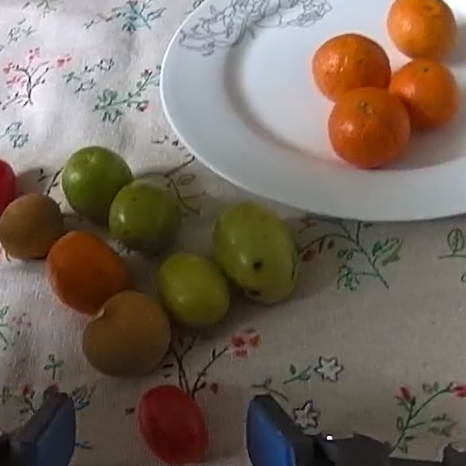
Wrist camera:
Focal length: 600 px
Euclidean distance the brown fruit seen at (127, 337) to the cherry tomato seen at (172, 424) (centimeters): 3.3
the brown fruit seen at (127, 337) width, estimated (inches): 1.0
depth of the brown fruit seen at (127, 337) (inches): 7.7
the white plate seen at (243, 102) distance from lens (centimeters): 26.7
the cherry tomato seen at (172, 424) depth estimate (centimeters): 17.8
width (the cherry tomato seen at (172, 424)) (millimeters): 20
